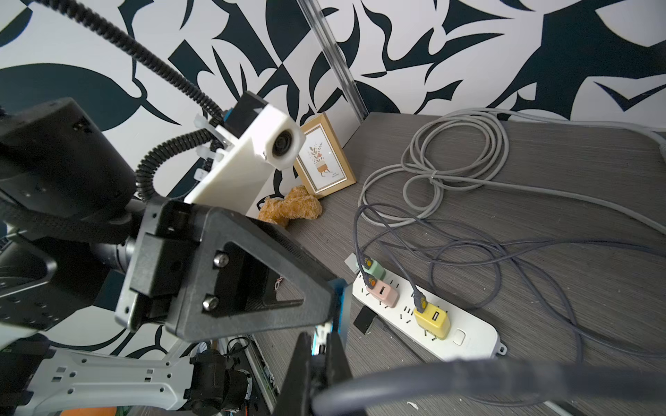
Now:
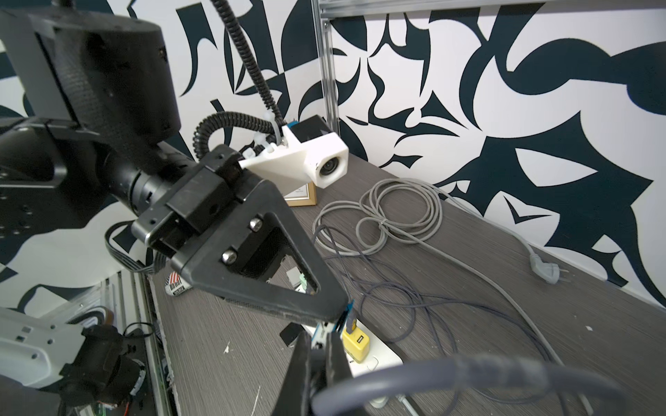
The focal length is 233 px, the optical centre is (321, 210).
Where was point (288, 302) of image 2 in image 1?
moved
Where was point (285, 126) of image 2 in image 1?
moved
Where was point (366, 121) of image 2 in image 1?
[384, 69]
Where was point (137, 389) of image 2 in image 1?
[249, 394]
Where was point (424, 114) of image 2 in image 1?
[448, 30]
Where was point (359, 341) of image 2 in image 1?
[435, 318]
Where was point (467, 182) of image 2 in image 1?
[533, 85]
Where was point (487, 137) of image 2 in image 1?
[546, 16]
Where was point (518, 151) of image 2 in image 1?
[601, 11]
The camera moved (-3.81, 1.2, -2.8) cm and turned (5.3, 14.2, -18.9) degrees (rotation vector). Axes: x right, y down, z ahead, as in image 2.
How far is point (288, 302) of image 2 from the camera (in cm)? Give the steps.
Same point in image 1: it moved, so can't triangulate
Estimated depth ≈ 11.8 cm
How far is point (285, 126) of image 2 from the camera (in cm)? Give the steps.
Same point in image 1: it moved, so can't triangulate
Estimated depth ≈ 18.6 cm
